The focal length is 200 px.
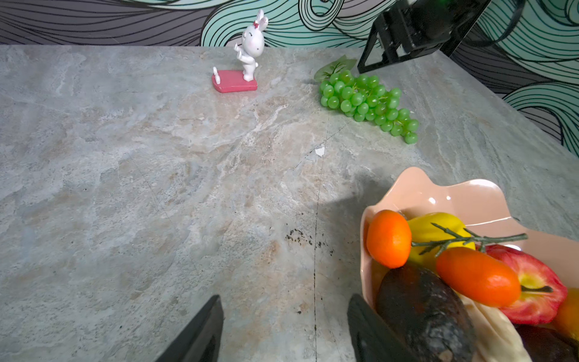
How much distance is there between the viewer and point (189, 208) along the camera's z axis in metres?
0.236

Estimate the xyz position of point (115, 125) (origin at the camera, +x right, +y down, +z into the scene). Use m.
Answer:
(-0.237, -0.079, 0.282)

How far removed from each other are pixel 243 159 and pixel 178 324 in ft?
0.611

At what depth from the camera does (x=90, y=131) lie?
271mm

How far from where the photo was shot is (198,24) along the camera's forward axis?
1.389 feet

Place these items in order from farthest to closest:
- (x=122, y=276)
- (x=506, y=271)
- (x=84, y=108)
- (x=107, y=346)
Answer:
(x=84, y=108), (x=122, y=276), (x=107, y=346), (x=506, y=271)

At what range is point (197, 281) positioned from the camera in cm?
19.8

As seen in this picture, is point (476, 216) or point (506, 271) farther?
point (476, 216)

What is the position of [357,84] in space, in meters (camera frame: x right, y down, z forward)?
(0.123, -0.162, 0.345)

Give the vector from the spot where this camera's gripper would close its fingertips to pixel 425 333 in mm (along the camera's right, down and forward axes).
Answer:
(82, 29, 23)

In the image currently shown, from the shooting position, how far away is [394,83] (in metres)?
0.474

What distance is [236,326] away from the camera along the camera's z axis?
7.23 inches

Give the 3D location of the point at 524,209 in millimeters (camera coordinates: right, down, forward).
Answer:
(379, 34, 321)

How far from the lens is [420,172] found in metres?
0.232

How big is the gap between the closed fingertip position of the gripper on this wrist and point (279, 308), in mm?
119

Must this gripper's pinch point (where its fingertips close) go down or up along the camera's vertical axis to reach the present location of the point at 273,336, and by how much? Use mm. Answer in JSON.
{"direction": "down", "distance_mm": 77}

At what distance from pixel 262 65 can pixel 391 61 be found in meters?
0.247

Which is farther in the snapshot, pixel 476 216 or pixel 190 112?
pixel 190 112

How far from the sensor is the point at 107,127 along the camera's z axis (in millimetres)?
280

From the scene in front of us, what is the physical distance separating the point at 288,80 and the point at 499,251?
1.273ft

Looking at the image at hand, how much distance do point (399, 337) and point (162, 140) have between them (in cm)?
32.4

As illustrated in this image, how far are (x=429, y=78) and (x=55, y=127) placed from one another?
0.736 meters

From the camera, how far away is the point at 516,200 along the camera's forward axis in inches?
12.92

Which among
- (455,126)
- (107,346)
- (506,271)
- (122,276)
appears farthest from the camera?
(455,126)

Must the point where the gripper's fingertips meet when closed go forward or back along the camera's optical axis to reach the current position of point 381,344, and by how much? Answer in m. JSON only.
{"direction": "back", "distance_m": 0.030}

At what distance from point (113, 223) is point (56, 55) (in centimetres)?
33.9

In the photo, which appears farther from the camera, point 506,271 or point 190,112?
point 190,112
